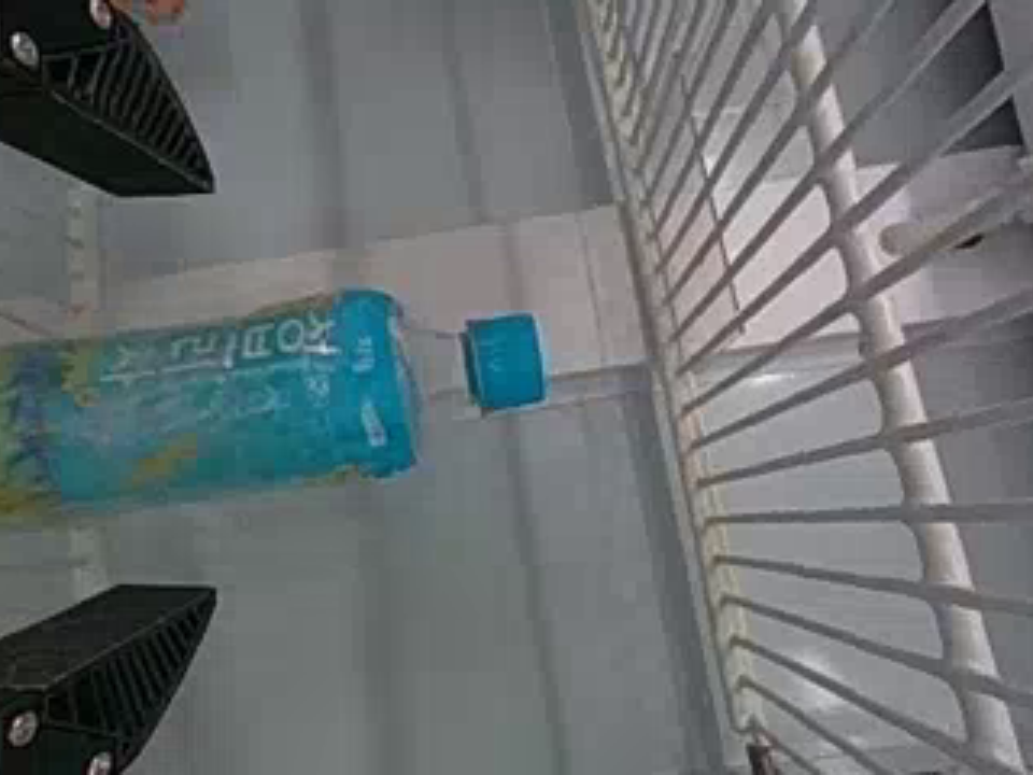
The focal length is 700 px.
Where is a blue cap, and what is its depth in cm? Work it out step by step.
Location: (508, 360)
Endpoints: (498, 314), (511, 407)
Apparent size = sqrt((511 - 498)**2 + (407 - 314)**2) = 94 px
True size ~ 3.1 cm
Depth = focal length * true size / apparent size = 700 * 3.1 / 94 = 23.1 cm
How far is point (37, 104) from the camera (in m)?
0.125
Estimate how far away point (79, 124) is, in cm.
13.5
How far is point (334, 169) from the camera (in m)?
0.387
